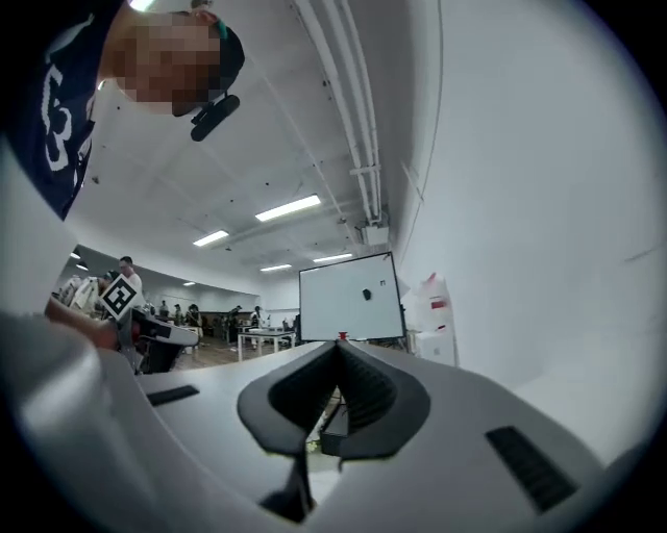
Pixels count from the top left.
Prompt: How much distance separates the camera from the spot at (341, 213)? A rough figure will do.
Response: The camera is 298 centimeters from the spot at (341, 213).

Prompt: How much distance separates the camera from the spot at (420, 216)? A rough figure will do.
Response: The camera is 162 centimeters from the spot at (420, 216).

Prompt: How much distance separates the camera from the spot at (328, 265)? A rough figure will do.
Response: The camera is 189 centimeters from the spot at (328, 265).

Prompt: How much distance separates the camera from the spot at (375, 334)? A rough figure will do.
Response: The camera is 148 centimeters from the spot at (375, 334).

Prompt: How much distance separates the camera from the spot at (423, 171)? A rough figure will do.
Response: The camera is 122 centimeters from the spot at (423, 171).

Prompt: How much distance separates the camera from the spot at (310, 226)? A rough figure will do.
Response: The camera is 421 centimeters from the spot at (310, 226).

